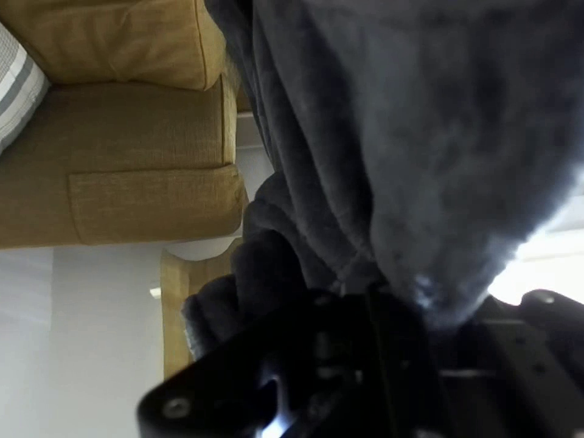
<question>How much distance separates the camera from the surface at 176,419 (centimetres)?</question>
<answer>8.2 cm.</answer>
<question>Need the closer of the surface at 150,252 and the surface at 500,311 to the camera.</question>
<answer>The surface at 500,311.</answer>
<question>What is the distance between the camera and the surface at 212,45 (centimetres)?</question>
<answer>101.7 cm.</answer>
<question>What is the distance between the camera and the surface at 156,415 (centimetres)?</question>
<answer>8.2 cm.</answer>
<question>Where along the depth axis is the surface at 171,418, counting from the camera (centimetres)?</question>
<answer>8.2 cm.</answer>
